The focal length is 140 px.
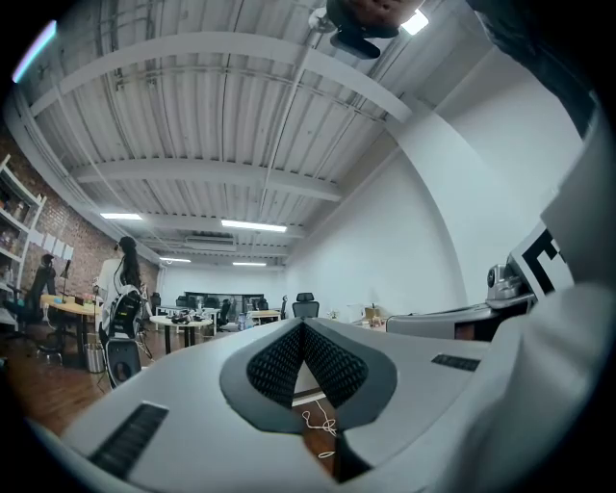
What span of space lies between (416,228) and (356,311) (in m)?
1.15

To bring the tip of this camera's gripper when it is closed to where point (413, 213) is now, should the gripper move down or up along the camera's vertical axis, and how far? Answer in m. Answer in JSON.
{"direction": "up", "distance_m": 0.407}

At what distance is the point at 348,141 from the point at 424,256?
1.82 meters

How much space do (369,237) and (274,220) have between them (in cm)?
238.4

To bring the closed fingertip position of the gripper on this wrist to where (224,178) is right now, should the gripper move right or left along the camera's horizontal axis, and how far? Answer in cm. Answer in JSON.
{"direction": "left", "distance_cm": 116.9}

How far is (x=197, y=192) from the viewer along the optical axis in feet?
7.62

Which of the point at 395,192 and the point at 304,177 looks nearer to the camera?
the point at 395,192

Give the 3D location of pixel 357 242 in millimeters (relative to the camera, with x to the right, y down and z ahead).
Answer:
(849, -26, 2299)

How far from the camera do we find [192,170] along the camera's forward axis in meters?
1.60

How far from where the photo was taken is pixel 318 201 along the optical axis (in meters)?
3.13

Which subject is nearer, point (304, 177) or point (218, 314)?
point (304, 177)

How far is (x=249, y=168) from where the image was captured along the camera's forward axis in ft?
6.44

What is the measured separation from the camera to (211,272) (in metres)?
4.37

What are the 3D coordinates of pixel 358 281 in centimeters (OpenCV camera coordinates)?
(84.2, 60.6, 219.8)

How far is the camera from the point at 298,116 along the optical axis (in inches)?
56.55

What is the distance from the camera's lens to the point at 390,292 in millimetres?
1650

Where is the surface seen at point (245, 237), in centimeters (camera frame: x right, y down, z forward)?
(-184.2, -19.7, 427.6)

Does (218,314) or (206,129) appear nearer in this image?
(206,129)

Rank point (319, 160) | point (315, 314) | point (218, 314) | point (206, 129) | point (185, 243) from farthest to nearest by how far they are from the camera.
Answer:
point (218, 314) > point (185, 243) > point (315, 314) > point (319, 160) > point (206, 129)

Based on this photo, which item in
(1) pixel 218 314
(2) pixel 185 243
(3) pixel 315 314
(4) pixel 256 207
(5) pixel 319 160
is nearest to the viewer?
(5) pixel 319 160

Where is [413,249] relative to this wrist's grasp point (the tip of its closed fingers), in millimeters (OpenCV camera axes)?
(1212, 16, 1315)

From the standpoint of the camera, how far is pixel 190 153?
157.9 cm

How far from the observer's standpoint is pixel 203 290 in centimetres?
410.4

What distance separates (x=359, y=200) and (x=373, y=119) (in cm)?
123.5

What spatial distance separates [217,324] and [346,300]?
4.03m

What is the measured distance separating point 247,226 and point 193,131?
5.671 feet

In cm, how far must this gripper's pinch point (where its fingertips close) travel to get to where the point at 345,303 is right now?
262.4
